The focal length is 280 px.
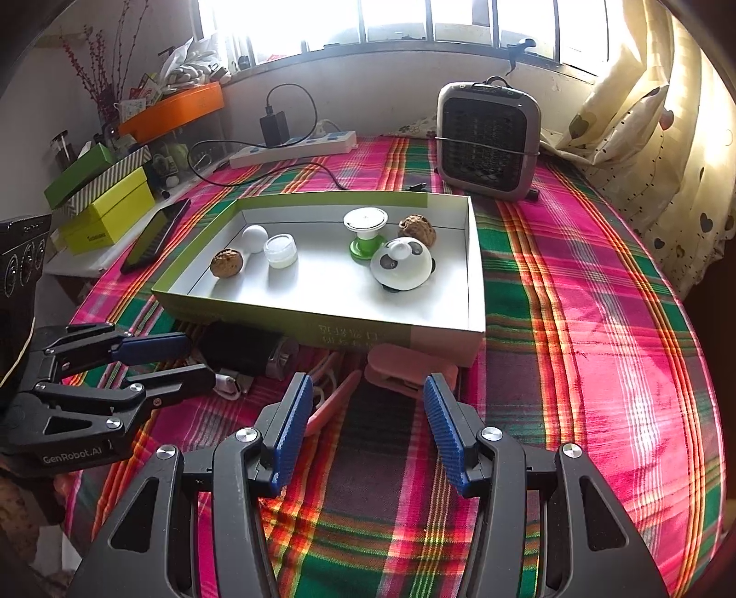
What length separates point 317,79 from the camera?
465 millimetres

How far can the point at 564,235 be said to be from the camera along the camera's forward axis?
0.235m

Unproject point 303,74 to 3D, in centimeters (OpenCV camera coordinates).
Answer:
(-13.9, -52.3, 45.9)

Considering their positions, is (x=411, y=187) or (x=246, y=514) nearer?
(x=246, y=514)

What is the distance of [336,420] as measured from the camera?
0.143 metres

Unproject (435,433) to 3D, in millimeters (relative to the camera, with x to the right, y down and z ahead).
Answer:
(26, 46, 95)

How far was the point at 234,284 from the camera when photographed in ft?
0.735

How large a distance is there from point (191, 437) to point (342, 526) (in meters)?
0.105

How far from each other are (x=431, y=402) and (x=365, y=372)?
56 mm

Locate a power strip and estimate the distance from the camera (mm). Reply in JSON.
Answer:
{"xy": [295, 150], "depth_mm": 443}

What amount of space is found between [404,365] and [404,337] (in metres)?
0.014

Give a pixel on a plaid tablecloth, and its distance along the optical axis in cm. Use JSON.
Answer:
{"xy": [575, 322], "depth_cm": 16.5}

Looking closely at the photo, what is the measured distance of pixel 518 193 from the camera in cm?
26.0

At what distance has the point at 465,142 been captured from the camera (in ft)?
0.824

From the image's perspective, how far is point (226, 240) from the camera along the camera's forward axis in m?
0.264

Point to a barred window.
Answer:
[413, 18]

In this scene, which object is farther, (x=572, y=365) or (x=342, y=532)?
(x=572, y=365)

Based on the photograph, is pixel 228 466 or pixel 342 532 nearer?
pixel 228 466

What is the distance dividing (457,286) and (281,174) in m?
0.349

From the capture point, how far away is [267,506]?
11.1 centimetres

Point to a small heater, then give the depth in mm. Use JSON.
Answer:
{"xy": [487, 138], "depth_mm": 238}
